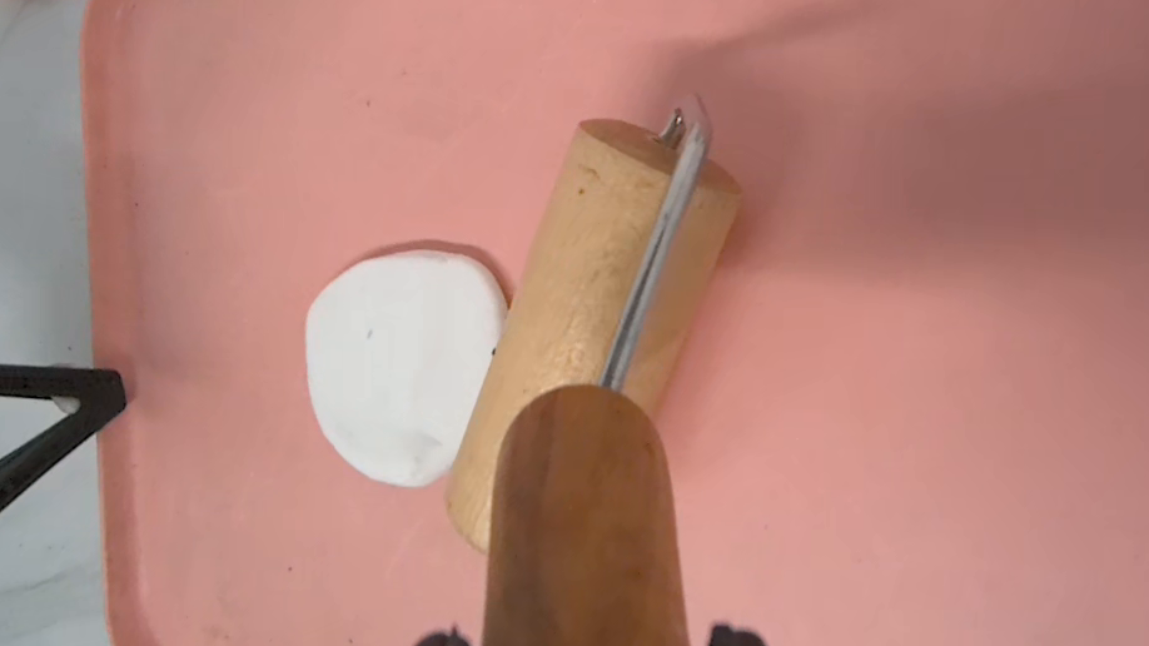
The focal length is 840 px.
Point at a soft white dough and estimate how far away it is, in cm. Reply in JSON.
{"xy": [411, 316], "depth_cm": 25.3}
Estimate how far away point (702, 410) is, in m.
0.21
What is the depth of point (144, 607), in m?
0.33
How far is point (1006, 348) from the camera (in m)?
0.17
